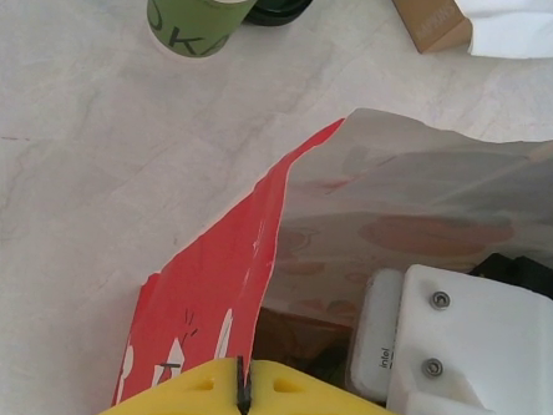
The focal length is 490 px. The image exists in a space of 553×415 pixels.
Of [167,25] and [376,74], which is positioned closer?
[167,25]

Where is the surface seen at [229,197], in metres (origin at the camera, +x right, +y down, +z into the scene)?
(-0.035, -0.007, 0.365)

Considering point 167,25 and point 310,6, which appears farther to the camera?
point 310,6

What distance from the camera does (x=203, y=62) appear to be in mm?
385

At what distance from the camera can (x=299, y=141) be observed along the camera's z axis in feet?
1.321

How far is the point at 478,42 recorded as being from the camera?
438mm

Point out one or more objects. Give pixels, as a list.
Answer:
- paper bag (212, 289)

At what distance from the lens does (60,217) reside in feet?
1.023

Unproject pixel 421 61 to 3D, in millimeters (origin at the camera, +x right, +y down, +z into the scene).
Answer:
(140, -142, 483)

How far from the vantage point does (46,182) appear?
12.36 inches

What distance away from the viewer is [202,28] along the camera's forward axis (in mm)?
325

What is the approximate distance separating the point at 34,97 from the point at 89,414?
0.211 m

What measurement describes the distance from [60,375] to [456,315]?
0.800 feet

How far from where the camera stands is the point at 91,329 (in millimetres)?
302

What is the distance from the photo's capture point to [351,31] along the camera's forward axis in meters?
0.457

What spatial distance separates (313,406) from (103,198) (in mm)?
284

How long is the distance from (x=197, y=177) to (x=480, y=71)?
12.97 inches

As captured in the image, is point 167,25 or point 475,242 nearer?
point 475,242
